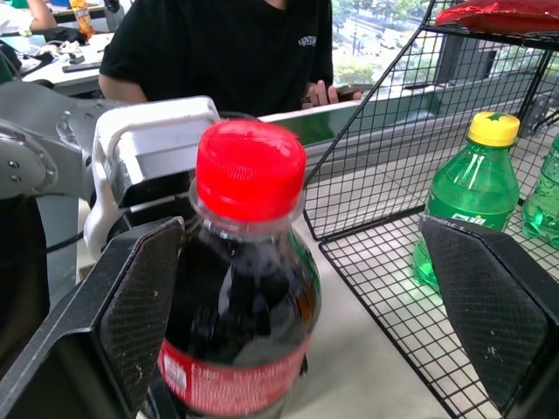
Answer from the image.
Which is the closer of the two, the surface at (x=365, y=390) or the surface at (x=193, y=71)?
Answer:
That's the surface at (x=365, y=390).
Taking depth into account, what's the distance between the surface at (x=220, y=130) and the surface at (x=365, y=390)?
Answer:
Somewhere around 0.219 meters.
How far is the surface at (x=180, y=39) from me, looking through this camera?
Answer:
I'd say 0.709 meters.
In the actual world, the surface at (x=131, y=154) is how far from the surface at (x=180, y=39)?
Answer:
Around 0.686 meters, point to point.
